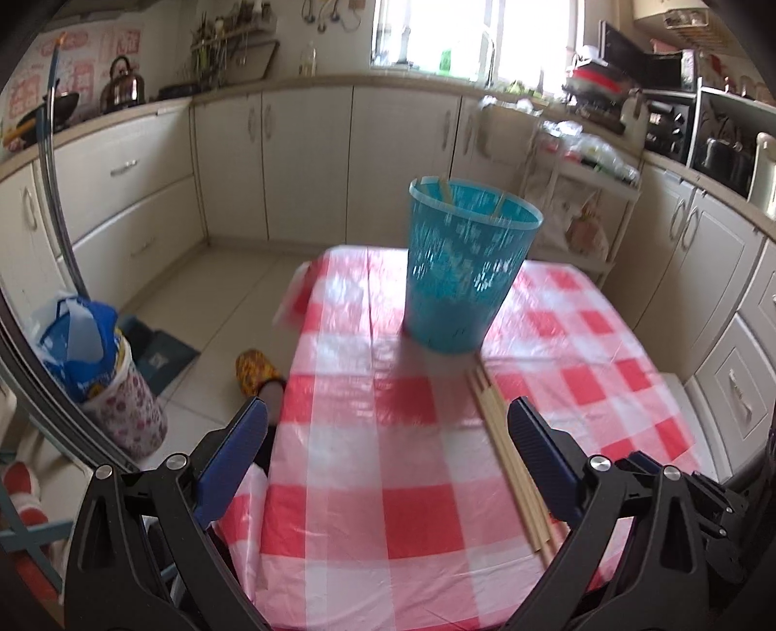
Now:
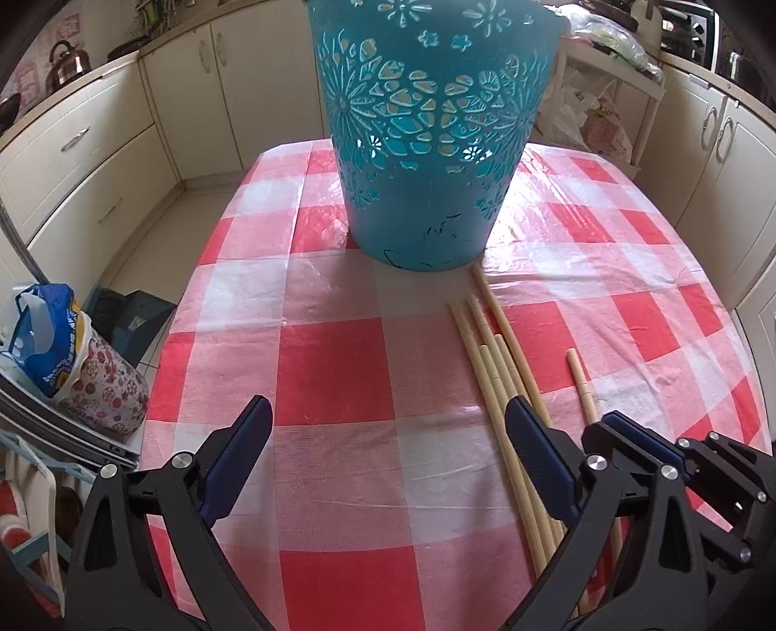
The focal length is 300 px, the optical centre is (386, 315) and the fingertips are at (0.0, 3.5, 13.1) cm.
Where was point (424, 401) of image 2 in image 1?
[453, 417]
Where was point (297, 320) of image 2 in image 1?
[381, 374]
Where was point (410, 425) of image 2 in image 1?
[446, 428]
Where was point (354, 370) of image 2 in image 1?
[416, 401]
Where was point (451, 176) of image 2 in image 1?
[472, 307]
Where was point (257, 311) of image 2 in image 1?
[355, 366]
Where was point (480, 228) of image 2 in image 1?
[482, 331]
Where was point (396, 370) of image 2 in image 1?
[438, 402]
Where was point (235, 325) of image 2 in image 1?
[343, 373]
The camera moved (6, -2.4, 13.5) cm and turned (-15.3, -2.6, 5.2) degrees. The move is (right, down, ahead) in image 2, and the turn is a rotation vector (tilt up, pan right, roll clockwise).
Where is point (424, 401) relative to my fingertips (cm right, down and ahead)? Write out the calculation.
Match in image 1: (453, 417)
Lens distortion: too large to triangulate
Depth by eye ≈ 13.3 cm
Right of the camera = (x − centre x) × depth ÷ focal length = (424 − 386) × 13.3 ÷ 300 = 1.7 cm
Down from the camera = (y − centre y) × depth ÷ focal length = (401 − 315) × 13.3 ÷ 300 = 3.8 cm
Offset = (right, down, depth) − fingertips = (1.7, 3.8, 13.3) − (0.0, 3.5, 13.1) = (1.7, 0.3, 0.2) cm
Would closing now pinch that exact spot? yes
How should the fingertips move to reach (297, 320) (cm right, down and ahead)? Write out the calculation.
Match in image 1: (381, 374)
Lens distortion: small
With the camera's turn undone = (381, 374) rotated by (15.3, 2.6, -5.2) degrees = (396, 293)
Parallax in x = 396 − 297 = 99 px
Pixels from centre = 396 − 386 = 10 px
Depth = (focal length × move right − pixels from centre × move ahead) ÷ parallax = (300 × 6 − 10 × 13.5) ÷ 99 = (1800 − 135) ÷ 99 = 1665 ÷ 99 = 16.8 cm
Right of the camera = (x − centre x) × depth ÷ focal length = (297 − 386) × 16.8 ÷ 300 = -5.0 cm
Down from the camera = (y − centre y) × depth ÷ focal length = (320 − 315) × 16.8 ÷ 300 = 0.3 cm
Offset = (right, down, depth) − fingertips = (-5.0, 0.3, 16.8) − (0.0, 3.5, 13.1) = (-5.0, -3.2, 3.7) cm
Would closing now pinch that exact spot? no
